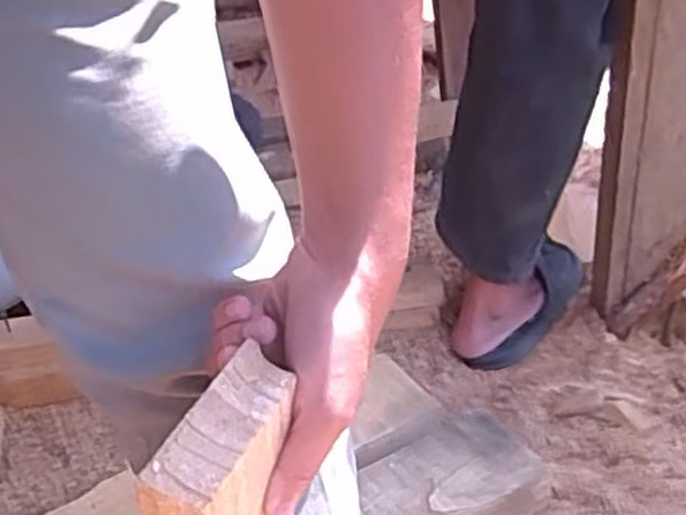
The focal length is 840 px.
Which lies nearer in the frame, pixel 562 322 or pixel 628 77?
pixel 628 77

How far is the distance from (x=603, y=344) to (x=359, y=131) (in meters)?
0.784

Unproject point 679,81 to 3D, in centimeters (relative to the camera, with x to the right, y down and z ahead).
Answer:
(36.5, -18.7, 91.8)

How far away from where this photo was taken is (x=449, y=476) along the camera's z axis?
0.830 m

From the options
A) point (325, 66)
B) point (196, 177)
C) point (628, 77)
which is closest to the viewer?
point (325, 66)

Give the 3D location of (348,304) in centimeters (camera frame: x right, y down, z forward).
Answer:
(0.3, 2.2, 38.0)

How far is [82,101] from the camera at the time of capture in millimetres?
399

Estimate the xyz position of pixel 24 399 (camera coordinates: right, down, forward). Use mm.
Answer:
(-392, 179, 1058)

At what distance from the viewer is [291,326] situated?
1.291 ft

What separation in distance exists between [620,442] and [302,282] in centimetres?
61.7

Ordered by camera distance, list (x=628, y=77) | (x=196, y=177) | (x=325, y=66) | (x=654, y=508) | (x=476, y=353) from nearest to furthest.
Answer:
(x=325, y=66), (x=196, y=177), (x=654, y=508), (x=628, y=77), (x=476, y=353)

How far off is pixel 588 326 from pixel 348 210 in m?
0.787

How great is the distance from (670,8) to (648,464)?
0.472 metres

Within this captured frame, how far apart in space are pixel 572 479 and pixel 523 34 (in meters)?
0.453

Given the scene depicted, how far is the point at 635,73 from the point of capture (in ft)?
2.988

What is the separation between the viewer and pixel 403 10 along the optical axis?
0.359 m

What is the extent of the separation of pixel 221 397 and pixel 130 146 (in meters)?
0.129

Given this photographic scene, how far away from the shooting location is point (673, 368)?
104.7 centimetres

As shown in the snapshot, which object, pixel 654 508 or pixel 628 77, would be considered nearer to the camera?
pixel 654 508

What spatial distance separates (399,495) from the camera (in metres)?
0.817

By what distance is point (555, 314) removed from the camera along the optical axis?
112.8cm

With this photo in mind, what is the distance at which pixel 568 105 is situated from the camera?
896 mm

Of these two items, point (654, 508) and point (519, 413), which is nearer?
point (654, 508)
